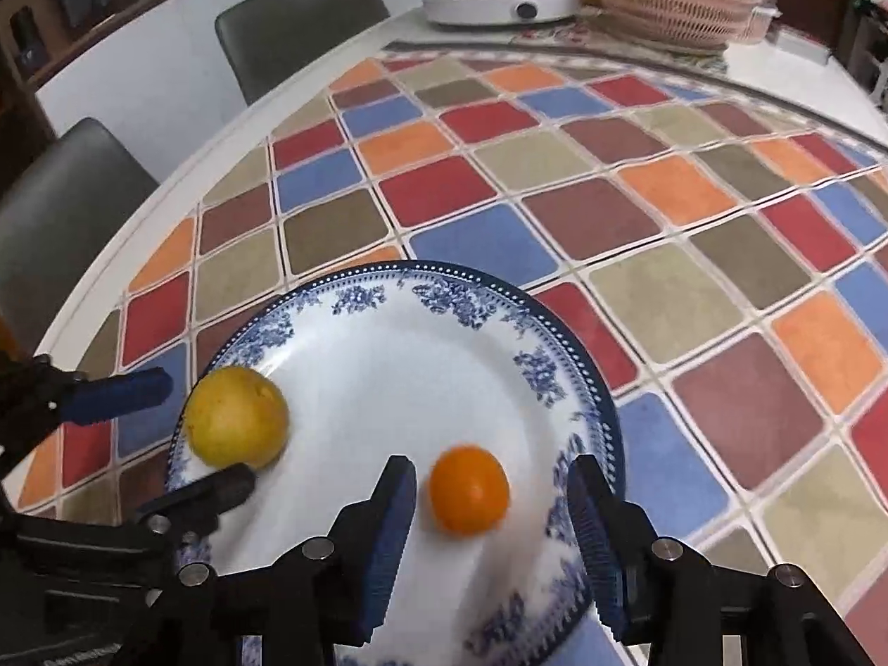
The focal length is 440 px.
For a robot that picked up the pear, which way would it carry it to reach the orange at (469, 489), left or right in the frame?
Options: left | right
right
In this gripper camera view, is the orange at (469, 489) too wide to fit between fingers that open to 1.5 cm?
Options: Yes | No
Yes
